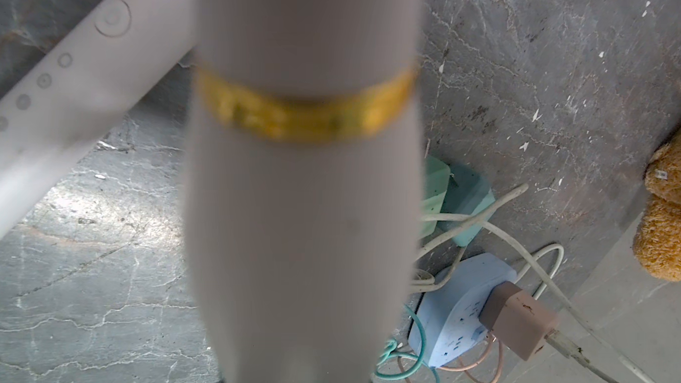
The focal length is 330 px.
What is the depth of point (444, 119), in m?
0.207
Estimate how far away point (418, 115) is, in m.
0.195
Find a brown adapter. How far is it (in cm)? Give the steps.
Position in the image: (516, 318)
Opposite edges: (501, 340), (532, 297)
Size in pixels = √((532 − 501)² + (340 − 297)²) = 53 px
Real size ≈ 4.3 cm
Depth = focal length × real size / size in pixels = 330 × 4.3 / 53 = 26.8 cm
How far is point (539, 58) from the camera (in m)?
0.227
